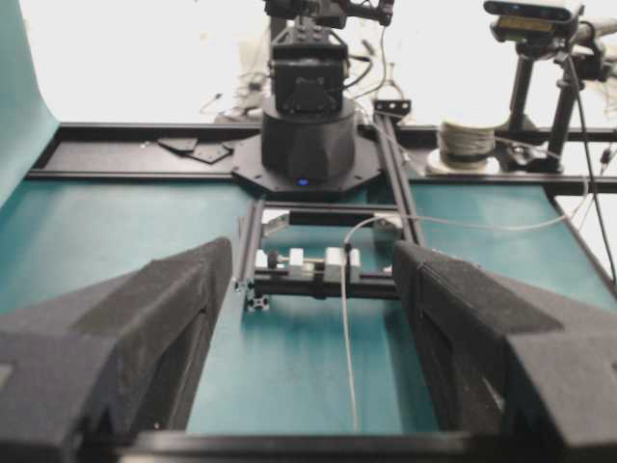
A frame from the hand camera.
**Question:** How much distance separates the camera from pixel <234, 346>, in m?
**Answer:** 0.543 m

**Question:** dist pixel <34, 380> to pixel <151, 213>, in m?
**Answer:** 0.664 m

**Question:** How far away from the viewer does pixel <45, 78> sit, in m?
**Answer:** 1.143 m

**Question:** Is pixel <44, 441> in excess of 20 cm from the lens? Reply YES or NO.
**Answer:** NO

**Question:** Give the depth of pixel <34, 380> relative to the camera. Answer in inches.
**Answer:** 3.5 in

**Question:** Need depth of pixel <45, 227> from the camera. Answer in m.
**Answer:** 0.709 m

